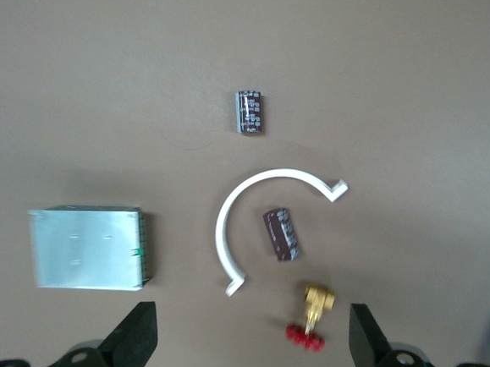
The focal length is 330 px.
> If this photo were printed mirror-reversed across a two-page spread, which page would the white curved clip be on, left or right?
left
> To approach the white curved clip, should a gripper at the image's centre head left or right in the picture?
right
